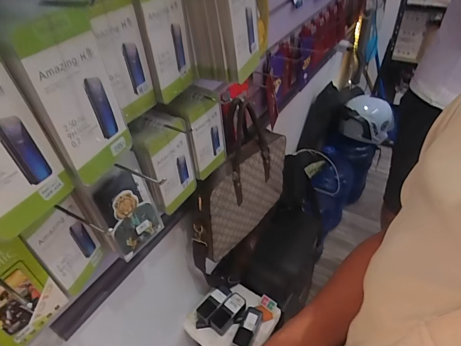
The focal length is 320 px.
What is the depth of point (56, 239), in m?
0.45
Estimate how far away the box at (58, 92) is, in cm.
33.1
